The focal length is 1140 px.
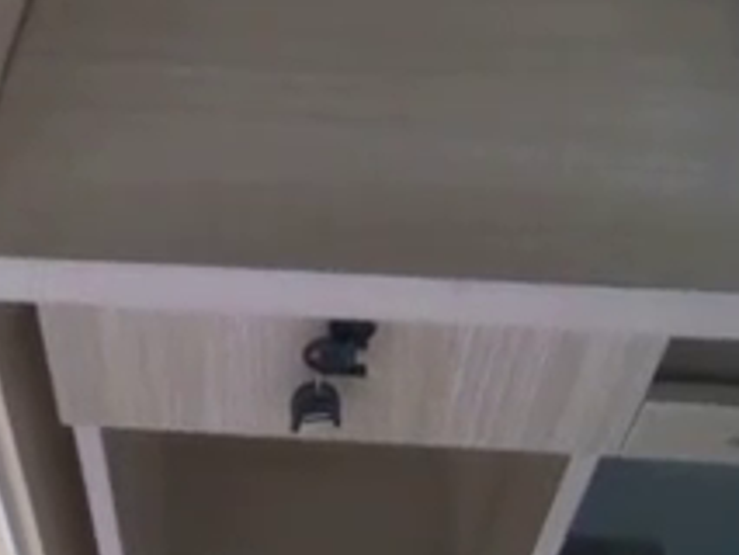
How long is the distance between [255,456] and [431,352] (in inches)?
22.32

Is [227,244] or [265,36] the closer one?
[227,244]

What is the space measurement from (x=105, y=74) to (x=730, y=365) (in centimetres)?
33.4

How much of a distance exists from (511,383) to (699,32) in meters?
0.208

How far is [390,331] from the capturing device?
1.693ft

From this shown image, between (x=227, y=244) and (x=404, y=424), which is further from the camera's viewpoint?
(x=404, y=424)

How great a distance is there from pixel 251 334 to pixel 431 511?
1.902ft

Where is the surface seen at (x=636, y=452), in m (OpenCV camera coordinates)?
(0.135, 0.091, 0.602)

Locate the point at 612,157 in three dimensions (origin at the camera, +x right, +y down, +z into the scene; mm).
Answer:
(109, -54, 539)

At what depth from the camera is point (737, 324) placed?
501mm

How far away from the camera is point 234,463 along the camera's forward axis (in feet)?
3.468

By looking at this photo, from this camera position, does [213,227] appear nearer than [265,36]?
Yes

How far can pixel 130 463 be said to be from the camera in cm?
70.4

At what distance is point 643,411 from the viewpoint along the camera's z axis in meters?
0.577

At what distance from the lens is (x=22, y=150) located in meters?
0.504

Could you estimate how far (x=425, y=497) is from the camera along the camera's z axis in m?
1.057

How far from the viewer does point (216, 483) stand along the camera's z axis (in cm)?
103.9

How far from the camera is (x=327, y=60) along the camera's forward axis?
1.854 ft

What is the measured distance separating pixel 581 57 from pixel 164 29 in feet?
0.686

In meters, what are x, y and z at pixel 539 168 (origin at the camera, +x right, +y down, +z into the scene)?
(0.075, -0.049, 0.530)

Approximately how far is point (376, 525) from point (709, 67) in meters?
0.576
